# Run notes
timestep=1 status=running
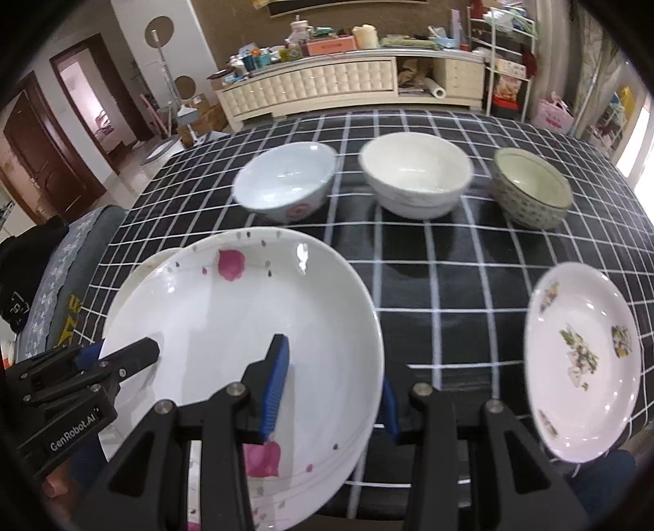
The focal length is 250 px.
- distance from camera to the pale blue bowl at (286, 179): 0.275 m.
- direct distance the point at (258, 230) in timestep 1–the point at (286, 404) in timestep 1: 0.100 m.
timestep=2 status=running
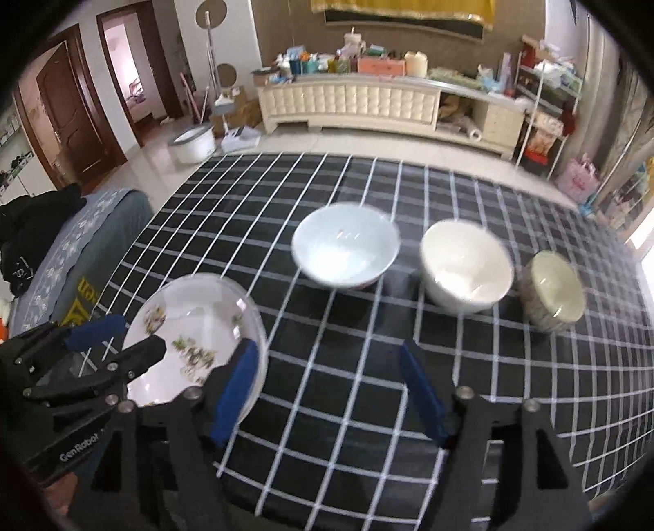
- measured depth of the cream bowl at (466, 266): 0.271 m.
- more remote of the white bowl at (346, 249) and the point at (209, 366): The white bowl at (346, 249).
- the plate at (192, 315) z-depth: 0.251 m.
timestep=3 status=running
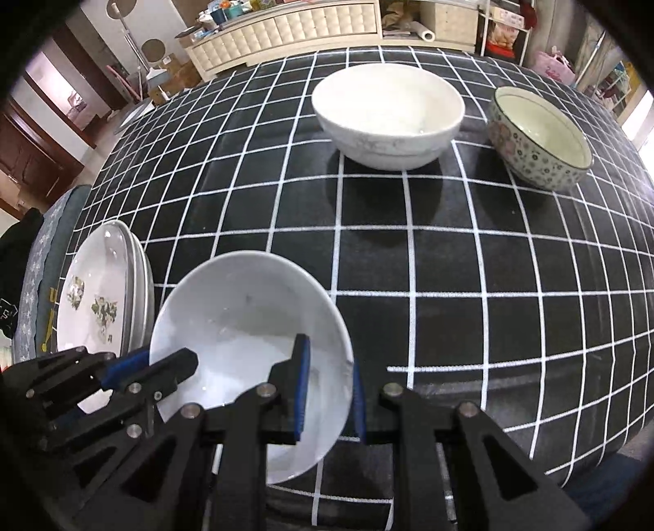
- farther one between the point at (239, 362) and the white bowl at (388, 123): The white bowl at (388, 123).
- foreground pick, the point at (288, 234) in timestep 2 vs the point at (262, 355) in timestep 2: The point at (262, 355) in timestep 2.
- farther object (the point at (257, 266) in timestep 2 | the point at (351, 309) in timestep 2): The point at (257, 266) in timestep 2.
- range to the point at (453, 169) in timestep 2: 1.137 m.
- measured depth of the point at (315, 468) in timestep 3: 0.124 m.
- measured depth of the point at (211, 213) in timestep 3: 0.199 m.
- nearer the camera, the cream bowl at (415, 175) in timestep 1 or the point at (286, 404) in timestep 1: The point at (286, 404) in timestep 1.
